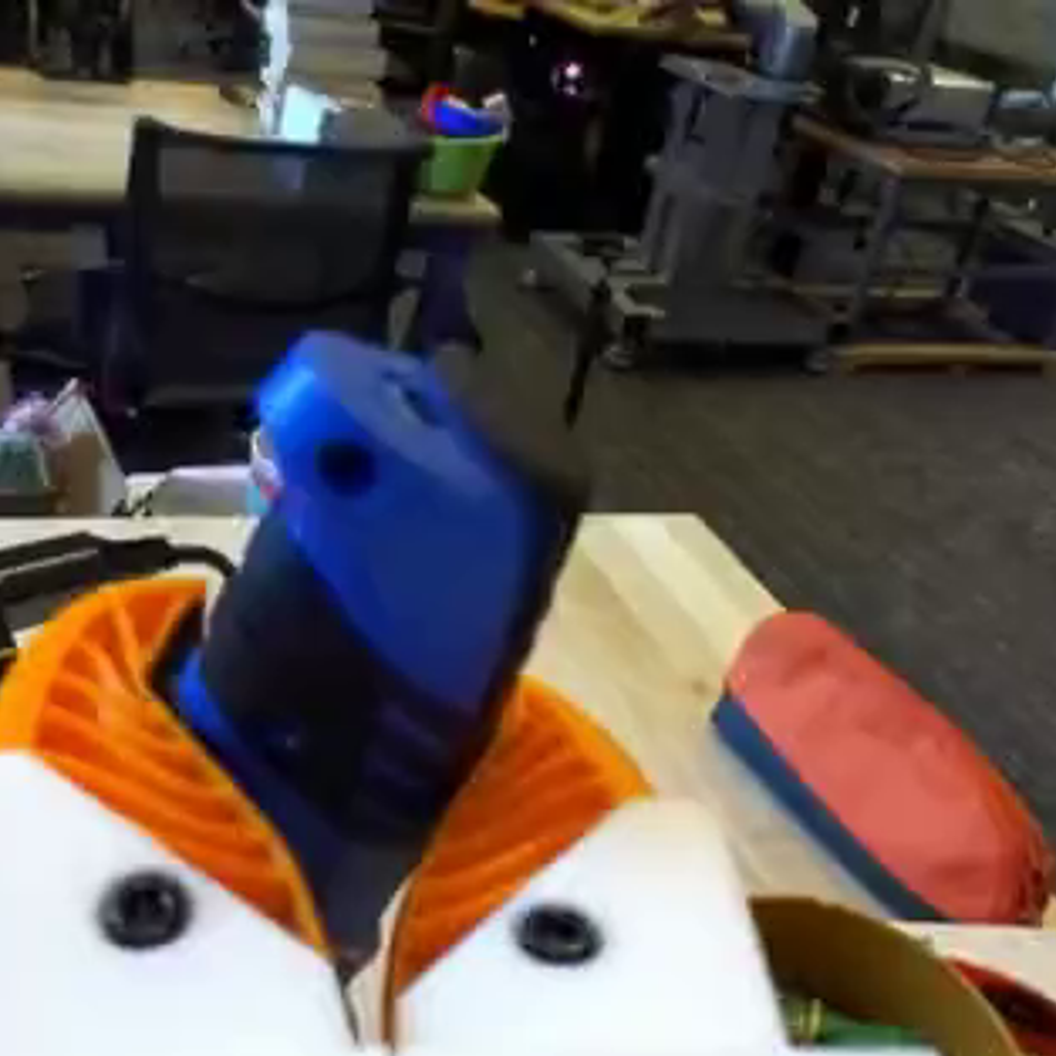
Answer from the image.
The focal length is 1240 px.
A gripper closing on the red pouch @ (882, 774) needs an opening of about 10 centimetres.
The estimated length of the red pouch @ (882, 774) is 23 centimetres.
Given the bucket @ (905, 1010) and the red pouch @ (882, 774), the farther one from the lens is the red pouch.
